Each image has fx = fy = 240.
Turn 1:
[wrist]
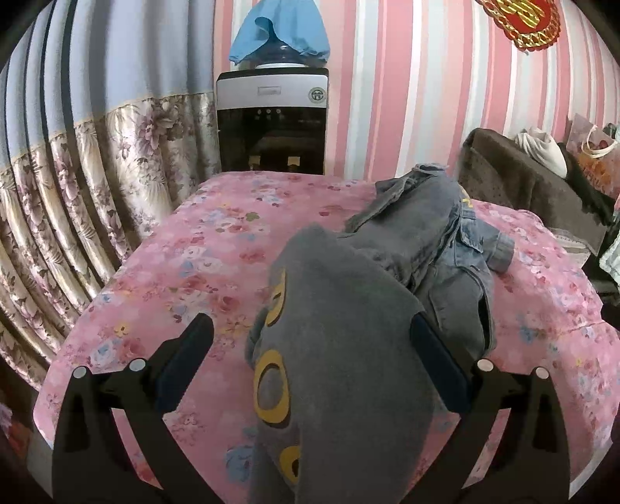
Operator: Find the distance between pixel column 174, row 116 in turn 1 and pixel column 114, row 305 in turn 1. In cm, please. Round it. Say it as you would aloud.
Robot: sixty centimetres
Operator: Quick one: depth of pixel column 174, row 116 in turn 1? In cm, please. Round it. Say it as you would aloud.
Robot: fifty-six centimetres
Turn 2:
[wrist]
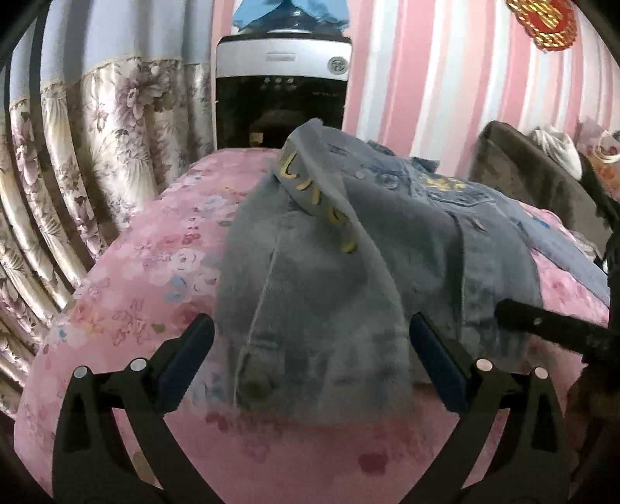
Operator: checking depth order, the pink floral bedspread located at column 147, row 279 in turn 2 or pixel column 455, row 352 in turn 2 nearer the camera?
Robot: pixel column 455, row 352 in turn 2
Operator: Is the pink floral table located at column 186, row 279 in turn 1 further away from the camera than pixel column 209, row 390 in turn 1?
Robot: yes
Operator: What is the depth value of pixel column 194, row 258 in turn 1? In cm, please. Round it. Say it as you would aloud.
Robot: thirty-one centimetres
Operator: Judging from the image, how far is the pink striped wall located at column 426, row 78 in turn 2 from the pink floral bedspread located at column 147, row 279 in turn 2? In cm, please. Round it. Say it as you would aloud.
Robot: one hundred two centimetres
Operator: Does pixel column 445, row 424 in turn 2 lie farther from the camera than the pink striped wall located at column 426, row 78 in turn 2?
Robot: no
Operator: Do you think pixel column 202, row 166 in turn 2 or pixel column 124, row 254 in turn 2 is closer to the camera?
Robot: pixel column 124, row 254 in turn 2
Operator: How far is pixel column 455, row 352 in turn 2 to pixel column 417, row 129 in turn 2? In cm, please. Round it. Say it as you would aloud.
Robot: ninety-eight centimetres
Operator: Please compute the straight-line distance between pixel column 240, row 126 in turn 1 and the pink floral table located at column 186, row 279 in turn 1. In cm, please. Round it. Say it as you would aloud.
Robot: fifty-seven centimetres
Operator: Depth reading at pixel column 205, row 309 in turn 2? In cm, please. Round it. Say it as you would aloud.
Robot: seventeen centimetres
